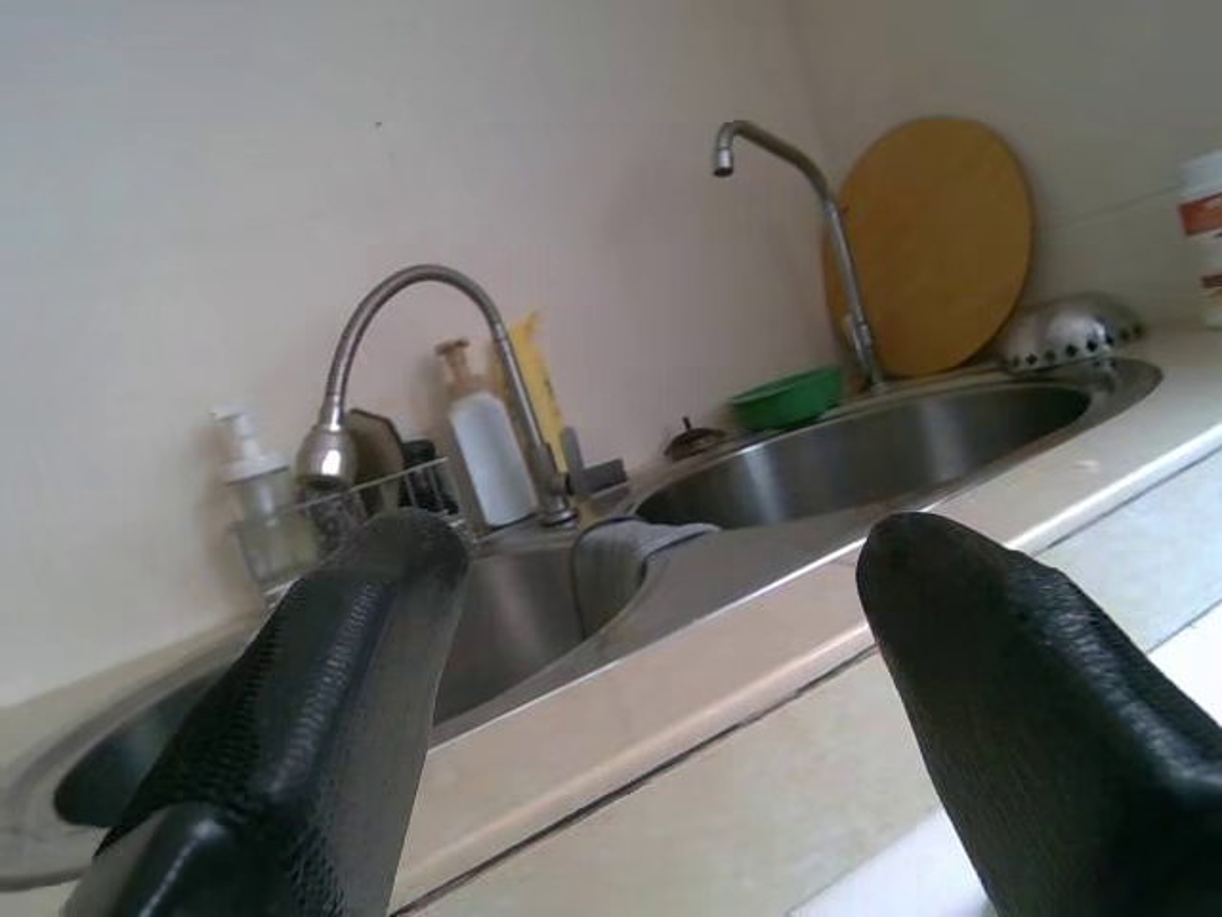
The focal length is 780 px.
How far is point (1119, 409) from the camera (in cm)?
46.3
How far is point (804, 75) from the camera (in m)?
0.978
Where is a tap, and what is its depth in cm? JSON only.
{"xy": [329, 453], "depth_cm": 52.6}
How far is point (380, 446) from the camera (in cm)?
69.8
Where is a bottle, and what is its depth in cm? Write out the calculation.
Pixel: (482, 425)
Opposite edges: (452, 341), (514, 519)
Size in pixels = sqrt((514 - 452)^2 + (519 - 341)^2) = 188 px
Physical size: about 18.6 cm
Depth = focal length * physical size / size in pixels = 780 * 18.6 / 188 = 77.2 cm
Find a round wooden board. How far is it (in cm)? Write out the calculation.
Pixel: (936, 201)
Opposite edges: (917, 120), (971, 356)
Size in pixels = sqrt((971 - 917)^2 + (356 - 120)^2) = 242 px
Physical size: about 27.0 cm
Depth = focal length * physical size / size in pixels = 780 * 27.0 / 242 = 87.0 cm
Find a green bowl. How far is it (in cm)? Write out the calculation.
Pixel: (787, 402)
Opposite edges: (737, 420), (840, 385)
Size in pixels = sqrt((840 - 737)^2 + (420 - 385)^2) = 109 px
Physical size: about 11.9 cm
Depth = focal length * physical size / size in pixels = 780 * 11.9 / 109 = 85.2 cm
